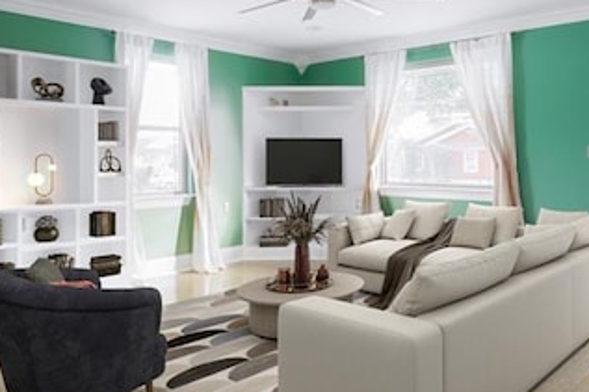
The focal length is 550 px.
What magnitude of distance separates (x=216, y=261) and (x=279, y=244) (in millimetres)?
832

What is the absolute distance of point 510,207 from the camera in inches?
214

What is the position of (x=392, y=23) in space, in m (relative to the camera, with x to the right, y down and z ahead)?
(1.11, -1.91, 5.96)

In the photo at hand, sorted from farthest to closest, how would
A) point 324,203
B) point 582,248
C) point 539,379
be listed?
point 324,203 > point 582,248 > point 539,379

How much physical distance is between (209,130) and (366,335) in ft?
16.8

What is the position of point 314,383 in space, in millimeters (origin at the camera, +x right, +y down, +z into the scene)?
(112, 860, 2584)

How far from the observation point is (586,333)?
3.64m

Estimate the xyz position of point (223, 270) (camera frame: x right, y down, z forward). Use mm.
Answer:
(-778, 883, 6920)

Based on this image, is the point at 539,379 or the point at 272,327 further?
the point at 272,327

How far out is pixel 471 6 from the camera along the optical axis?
5.16m

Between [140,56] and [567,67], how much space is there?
4.56 metres

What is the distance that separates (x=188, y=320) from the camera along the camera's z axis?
4.87 meters

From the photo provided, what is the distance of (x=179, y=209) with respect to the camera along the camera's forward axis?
23.2 ft

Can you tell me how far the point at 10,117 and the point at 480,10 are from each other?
4600 mm

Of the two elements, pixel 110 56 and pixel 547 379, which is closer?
pixel 547 379

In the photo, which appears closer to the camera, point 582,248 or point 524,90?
point 582,248

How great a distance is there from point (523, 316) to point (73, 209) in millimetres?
4552

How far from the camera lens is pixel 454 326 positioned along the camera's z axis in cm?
234

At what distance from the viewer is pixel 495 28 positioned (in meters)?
5.62

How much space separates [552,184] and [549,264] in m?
2.29

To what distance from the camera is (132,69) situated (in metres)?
6.42

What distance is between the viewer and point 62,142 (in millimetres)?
6037

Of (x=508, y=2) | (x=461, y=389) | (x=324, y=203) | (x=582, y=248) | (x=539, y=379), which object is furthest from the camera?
(x=324, y=203)
